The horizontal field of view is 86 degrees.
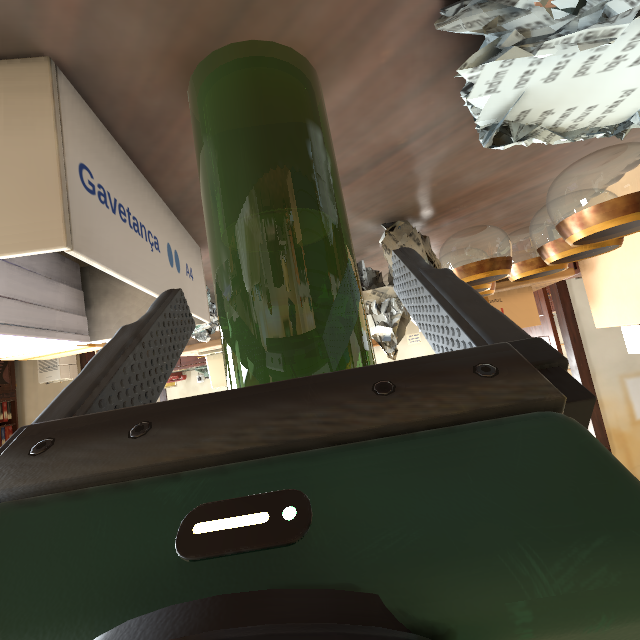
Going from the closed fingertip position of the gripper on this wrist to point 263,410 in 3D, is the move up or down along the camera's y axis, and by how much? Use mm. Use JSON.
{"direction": "down", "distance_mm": 35}

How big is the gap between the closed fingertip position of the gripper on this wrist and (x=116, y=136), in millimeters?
135

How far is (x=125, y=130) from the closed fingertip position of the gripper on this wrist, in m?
0.13

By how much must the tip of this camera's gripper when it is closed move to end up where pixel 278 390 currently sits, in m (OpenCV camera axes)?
(0.007, 0.032, -0.110)

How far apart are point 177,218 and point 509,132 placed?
0.26 meters

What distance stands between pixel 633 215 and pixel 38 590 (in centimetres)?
40.9

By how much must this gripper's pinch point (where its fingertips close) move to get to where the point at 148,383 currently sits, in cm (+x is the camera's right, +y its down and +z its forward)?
(-5.0, 4.1, -5.3)

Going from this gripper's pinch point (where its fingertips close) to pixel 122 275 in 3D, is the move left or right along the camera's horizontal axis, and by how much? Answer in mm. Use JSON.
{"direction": "left", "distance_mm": 87}

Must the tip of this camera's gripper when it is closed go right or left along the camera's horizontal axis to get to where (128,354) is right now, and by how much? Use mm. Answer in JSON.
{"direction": "left", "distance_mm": 53}

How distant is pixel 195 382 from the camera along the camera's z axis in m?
3.88

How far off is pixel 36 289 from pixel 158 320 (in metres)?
0.21

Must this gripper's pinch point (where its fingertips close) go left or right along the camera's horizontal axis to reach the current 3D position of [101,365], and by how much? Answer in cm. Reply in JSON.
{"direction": "left", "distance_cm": 6.0}

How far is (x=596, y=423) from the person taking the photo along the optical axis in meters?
3.00

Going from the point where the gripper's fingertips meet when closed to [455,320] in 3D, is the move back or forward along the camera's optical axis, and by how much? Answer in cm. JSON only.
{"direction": "back", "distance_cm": 7.6}

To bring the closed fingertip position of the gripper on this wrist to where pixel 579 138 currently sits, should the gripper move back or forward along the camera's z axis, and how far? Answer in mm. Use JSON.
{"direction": "forward", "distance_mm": 31}

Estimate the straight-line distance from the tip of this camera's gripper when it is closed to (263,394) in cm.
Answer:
11.5

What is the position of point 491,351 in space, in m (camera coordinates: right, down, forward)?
(0.037, 0.007, 0.074)

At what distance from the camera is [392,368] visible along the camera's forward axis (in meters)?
0.07

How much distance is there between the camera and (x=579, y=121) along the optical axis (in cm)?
20.3

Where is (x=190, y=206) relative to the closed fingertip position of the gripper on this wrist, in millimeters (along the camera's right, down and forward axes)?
(-93, -79, 104)
